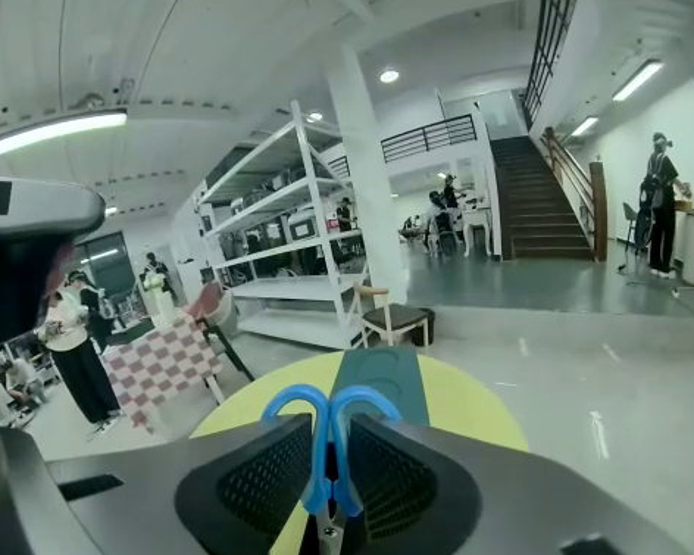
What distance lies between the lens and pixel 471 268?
255.8 centimetres

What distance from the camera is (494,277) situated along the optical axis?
2.096 meters

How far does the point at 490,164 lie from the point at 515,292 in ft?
6.608

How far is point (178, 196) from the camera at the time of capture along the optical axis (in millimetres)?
3677

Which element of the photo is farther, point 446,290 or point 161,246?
point 161,246

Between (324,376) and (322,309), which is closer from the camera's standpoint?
(324,376)

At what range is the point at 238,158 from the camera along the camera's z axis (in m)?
5.433

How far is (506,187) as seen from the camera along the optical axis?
2.612 metres

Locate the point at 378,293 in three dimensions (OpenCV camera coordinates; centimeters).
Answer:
(17.4, 8.8, 121.1)

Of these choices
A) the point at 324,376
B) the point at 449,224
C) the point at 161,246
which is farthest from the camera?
the point at 161,246

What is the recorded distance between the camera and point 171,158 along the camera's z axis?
2.521 meters

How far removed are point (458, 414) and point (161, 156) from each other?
3.969 meters

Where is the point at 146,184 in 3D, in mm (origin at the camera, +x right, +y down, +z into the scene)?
(-3226, -1617, 2744)

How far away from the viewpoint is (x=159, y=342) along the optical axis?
3.367 ft

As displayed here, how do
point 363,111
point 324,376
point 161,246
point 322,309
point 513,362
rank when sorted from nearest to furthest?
1. point 324,376
2. point 513,362
3. point 363,111
4. point 322,309
5. point 161,246

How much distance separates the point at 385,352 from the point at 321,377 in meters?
0.177

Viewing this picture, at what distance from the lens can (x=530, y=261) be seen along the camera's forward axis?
2.402m

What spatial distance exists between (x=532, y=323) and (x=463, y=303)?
53.3 cm

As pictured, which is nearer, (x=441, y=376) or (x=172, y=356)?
(x=441, y=376)

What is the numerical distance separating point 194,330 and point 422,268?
8.972ft

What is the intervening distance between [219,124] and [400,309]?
2724 millimetres

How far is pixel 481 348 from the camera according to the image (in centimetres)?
149.9

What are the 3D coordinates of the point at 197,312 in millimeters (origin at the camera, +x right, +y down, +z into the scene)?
(-1685, 368, 2179)
